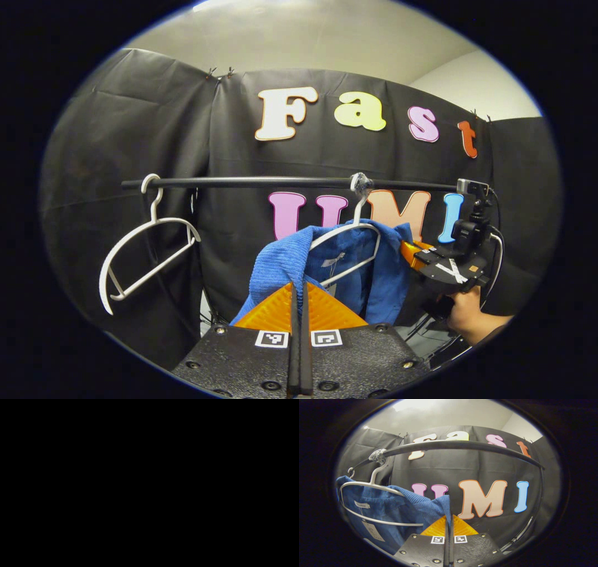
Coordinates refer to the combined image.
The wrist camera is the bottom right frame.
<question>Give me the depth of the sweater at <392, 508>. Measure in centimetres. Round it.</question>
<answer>14</answer>
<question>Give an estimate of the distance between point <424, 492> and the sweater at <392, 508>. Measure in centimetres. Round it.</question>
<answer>41</answer>
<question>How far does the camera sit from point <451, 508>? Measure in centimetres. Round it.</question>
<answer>50</answer>
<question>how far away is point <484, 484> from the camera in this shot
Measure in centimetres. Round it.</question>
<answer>46</answer>
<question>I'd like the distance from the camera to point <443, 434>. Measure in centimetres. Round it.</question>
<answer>61</answer>
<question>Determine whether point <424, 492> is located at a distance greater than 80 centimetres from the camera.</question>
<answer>nope</answer>
